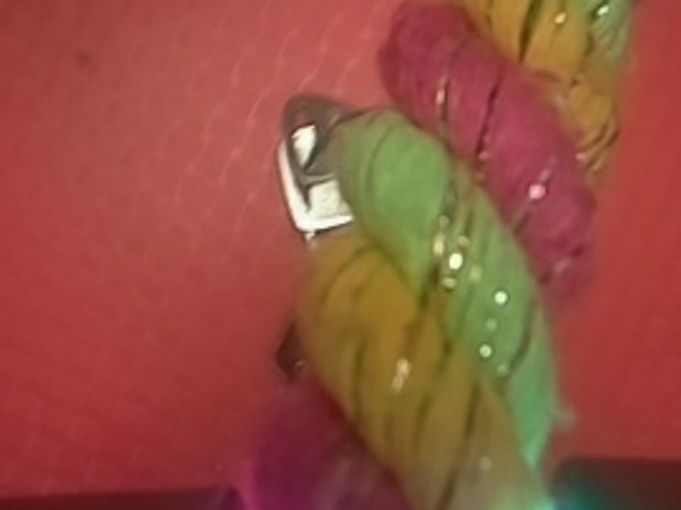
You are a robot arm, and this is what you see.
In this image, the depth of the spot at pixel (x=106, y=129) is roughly 8.2 in.
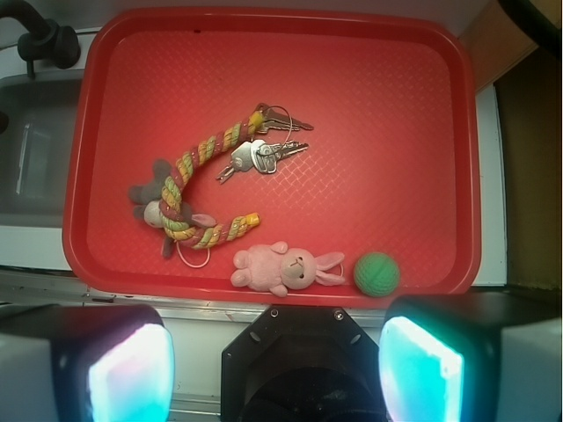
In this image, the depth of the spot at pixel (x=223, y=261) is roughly 11.3 in.
